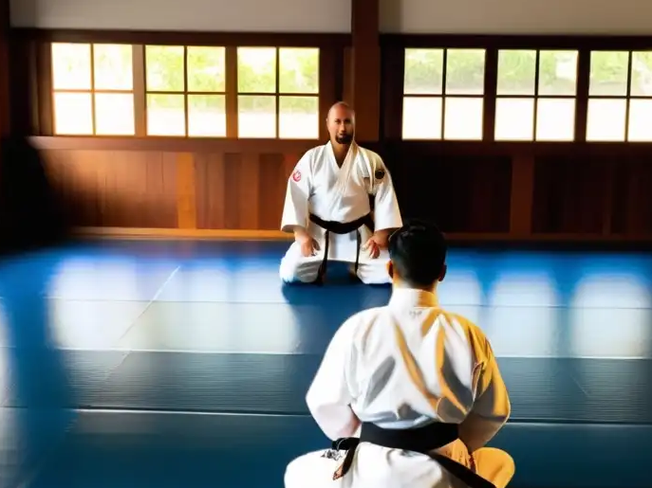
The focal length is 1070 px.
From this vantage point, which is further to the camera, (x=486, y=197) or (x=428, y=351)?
(x=486, y=197)

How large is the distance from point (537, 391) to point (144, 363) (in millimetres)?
1746

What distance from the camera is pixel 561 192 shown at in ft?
26.6

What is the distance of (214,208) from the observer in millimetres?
8202

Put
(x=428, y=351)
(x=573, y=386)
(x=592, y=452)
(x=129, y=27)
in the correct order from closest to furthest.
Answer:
1. (x=428, y=351)
2. (x=592, y=452)
3. (x=573, y=386)
4. (x=129, y=27)

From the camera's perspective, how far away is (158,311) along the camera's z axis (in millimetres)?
5795

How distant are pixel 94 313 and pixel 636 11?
4.64 metres

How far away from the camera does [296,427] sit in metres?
4.01

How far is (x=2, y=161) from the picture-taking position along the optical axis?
7981 mm

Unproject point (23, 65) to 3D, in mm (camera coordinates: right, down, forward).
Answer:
(-2272, -1337, 8104)

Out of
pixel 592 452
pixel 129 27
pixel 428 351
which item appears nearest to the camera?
pixel 428 351

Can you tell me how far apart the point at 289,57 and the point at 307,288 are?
2343 mm

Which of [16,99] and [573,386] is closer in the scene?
[573,386]

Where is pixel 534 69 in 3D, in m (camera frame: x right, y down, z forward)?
(1.55, -1.30, 8.01)

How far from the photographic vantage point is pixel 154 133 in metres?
8.17

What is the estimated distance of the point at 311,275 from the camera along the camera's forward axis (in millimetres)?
6479

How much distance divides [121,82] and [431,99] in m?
2.33

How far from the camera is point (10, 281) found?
6.47 m

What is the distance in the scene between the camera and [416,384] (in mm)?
2861

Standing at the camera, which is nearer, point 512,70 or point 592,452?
point 592,452

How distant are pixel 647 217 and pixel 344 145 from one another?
2891 mm

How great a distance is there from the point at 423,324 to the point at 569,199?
18.0 feet

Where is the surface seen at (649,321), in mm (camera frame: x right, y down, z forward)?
(1708, 411, 5628)
